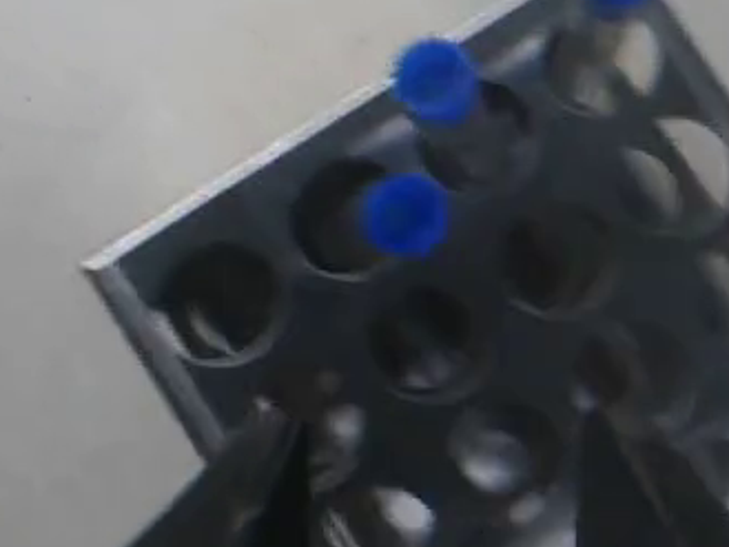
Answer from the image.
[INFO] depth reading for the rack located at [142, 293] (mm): 185
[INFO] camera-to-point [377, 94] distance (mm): 189
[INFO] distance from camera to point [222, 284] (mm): 189
